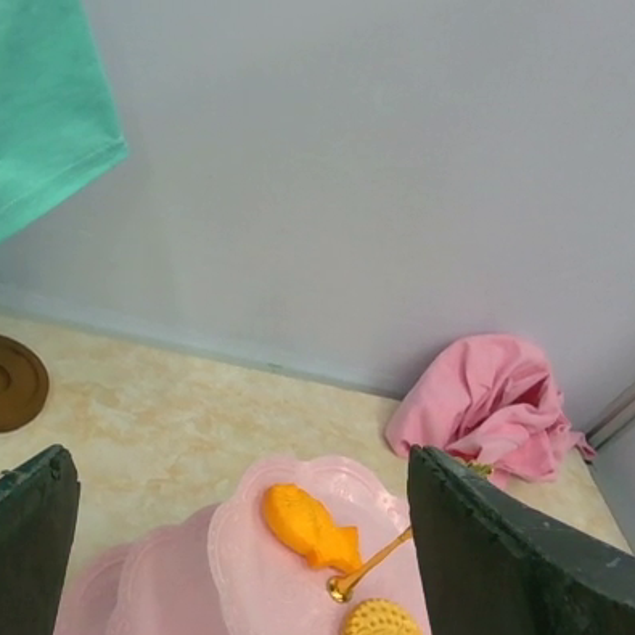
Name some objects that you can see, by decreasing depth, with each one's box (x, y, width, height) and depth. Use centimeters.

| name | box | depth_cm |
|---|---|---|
| pink cloth | [384, 334, 209, 153] | 80.4 |
| orange toy fish | [262, 484, 100, 90] | 35.9 |

